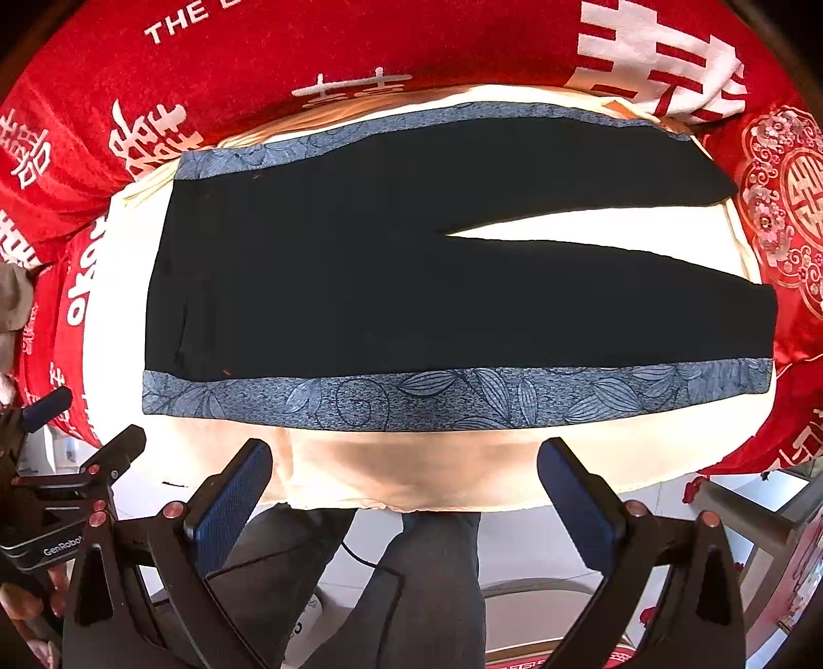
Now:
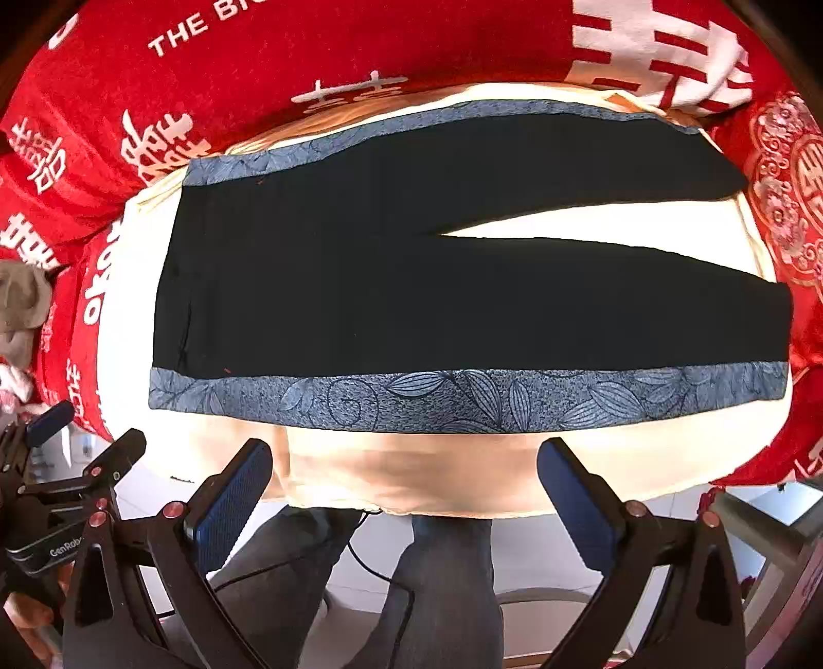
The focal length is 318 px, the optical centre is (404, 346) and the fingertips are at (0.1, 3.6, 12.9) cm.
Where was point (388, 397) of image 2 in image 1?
[399, 397]
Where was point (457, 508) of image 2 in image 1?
[463, 504]
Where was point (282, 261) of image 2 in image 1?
[283, 258]
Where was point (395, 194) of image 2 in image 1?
[400, 193]
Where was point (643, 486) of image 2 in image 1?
[635, 476]
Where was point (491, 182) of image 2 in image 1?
[496, 185]
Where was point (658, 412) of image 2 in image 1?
[653, 406]
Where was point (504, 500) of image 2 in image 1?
[510, 494]
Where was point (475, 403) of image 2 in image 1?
[485, 400]
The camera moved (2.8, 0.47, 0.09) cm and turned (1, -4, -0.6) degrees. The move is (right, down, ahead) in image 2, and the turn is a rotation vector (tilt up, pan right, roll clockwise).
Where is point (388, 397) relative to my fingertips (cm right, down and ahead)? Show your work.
Match in image 1: (399, 397)
Lens distortion: small
Corrected for the turn = (399, 397) rotated by (-1, 4, 0.6) degrees = (421, 403)
Parallax in x = 421 - 388 = 33 px
Pixels from centre = 421 - 404 = 17 px
Depth = (focal length * move right - pixels from centre * move ahead) / parallax = (318 * 2.8 - 17 * 0.09) / 33 = (890.4 - 1.53) / 33 = 888.87 / 33 = 26.9 cm
Right of the camera = (x - centre x) * depth / focal length = (388 - 404) * 26.9 / 318 = -1.4 cm
Down from the camera = (y - centre y) * depth / focal length = (397 - 346) * 26.9 / 318 = 4.3 cm
Offset = (right, down, depth) - fingertips = (-1.4, 4.3, 26.9) - (0.1, 3.6, 12.9) = (-1.5, 0.7, 14.0) cm
Would the fingertips close on that exact spot? no
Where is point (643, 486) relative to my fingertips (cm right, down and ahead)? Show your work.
Match in image 1: (635, 476)
Lens distortion: too large to triangulate
Estimated depth ~ 21.6 cm
Right of the camera ~ 22.8 cm
Down from the camera ~ 13.3 cm
Offset = (right, down, depth) - fingertips = (22.8, 13.3, 21.6) - (0.1, 3.6, 12.9) = (22.7, 9.7, 8.7) cm
Would the fingertips close on that exact spot? no
